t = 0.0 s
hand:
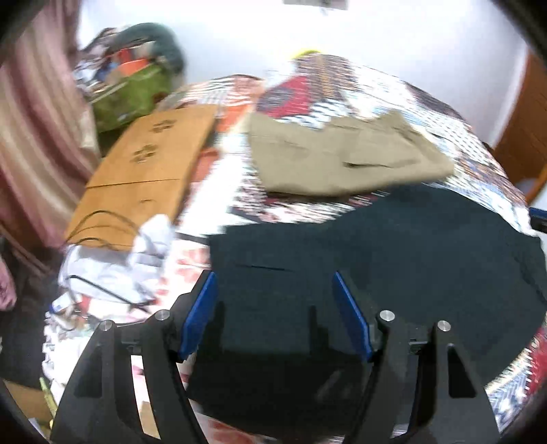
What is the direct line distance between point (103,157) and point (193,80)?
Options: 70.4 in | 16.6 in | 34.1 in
34.1 in
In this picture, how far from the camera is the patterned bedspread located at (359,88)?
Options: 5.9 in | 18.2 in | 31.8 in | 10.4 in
18.2 in
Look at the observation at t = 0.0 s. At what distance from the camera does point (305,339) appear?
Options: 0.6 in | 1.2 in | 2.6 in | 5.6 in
5.6 in
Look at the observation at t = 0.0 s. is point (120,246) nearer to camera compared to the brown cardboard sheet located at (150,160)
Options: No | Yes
Yes
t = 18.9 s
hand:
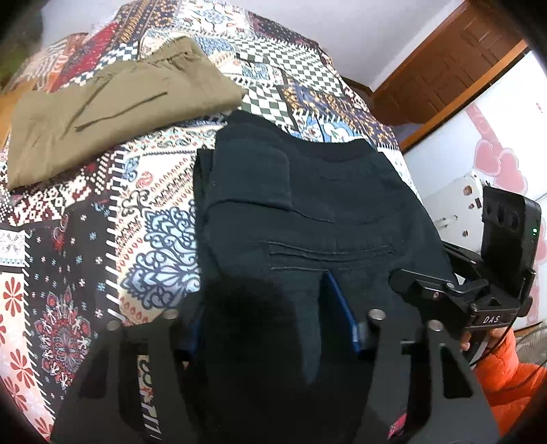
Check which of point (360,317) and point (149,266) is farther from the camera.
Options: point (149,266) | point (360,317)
point (149,266)
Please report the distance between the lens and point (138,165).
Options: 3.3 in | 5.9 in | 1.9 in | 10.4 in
5.9 in
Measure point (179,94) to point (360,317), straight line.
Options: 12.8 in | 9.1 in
9.1 in
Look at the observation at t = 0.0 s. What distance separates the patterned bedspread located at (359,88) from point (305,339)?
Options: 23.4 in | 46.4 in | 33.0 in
23.4 in
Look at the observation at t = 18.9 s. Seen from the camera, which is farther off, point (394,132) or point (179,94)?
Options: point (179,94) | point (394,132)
point (394,132)
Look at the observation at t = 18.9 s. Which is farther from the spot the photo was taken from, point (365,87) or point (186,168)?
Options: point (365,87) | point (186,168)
point (365,87)
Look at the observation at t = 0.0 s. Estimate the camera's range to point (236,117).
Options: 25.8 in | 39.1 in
25.8 in
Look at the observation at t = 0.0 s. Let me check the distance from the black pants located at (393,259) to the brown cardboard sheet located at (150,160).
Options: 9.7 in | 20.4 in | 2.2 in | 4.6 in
20.4 in
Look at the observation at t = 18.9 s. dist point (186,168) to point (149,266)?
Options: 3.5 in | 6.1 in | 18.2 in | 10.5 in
3.5 in
